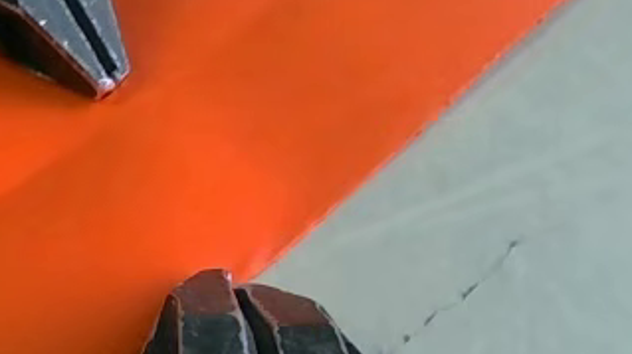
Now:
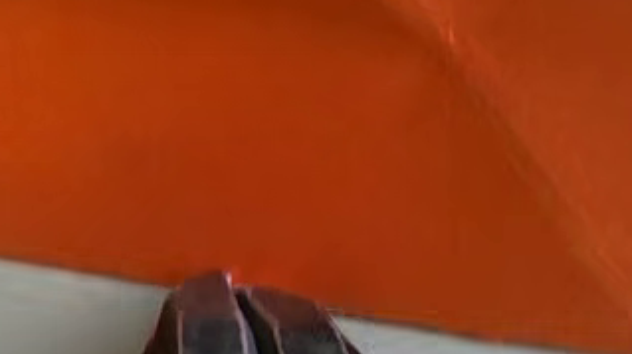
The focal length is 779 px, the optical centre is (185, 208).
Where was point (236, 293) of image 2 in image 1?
on the gripper
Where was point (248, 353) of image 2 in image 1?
on the gripper
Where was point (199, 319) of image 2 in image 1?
on the gripper
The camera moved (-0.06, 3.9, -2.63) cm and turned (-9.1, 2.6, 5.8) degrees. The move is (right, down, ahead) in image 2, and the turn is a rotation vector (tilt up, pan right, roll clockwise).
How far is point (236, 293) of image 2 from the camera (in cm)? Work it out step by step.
Match in image 1: it moves with the camera, so can't triangulate
Estimated depth ≈ 8.8 cm
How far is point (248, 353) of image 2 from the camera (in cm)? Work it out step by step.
Match in image 1: it moves with the camera, so can't triangulate
Estimated depth ≈ 7.4 cm
